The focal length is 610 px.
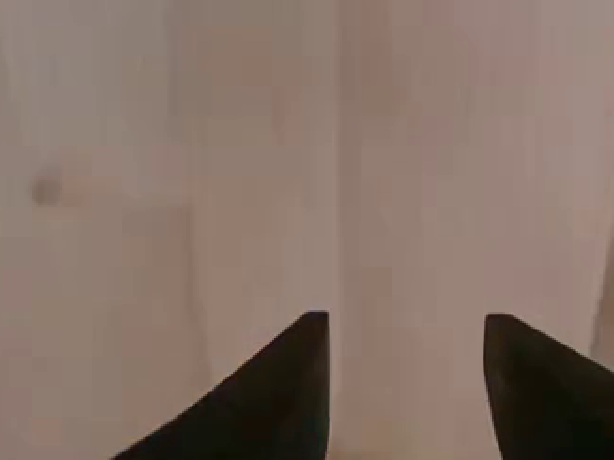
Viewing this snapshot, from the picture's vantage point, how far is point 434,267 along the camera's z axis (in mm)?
207

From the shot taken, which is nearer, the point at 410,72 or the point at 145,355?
the point at 410,72

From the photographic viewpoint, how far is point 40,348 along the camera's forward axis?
22.2 centimetres

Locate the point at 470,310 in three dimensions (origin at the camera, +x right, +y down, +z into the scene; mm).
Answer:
(59, 29, 214)

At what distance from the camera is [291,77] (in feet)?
0.600

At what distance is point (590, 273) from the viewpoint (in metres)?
0.207

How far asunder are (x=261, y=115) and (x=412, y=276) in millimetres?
74

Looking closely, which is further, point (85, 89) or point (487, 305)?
point (487, 305)

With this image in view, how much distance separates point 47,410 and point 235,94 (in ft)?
0.454

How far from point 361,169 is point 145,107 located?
67mm

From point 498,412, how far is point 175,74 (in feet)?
0.437

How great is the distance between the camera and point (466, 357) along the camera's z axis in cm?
22.2

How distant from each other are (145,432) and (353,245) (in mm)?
111

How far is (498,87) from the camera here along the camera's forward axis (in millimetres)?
183

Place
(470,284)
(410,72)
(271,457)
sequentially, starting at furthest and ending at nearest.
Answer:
(470,284)
(410,72)
(271,457)

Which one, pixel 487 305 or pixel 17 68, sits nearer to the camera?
pixel 17 68

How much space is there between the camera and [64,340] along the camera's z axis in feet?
0.724

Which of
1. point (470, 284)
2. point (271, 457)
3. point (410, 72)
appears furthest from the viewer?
point (470, 284)

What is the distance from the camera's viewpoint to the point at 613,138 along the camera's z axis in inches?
7.40

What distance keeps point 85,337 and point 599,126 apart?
186mm

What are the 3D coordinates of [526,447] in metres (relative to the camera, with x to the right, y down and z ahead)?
(0.032, 0.032, 0.086)

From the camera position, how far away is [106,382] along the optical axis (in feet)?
0.747

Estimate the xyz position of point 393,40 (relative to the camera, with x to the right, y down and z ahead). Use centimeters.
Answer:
(2.5, -5.5, 17.8)
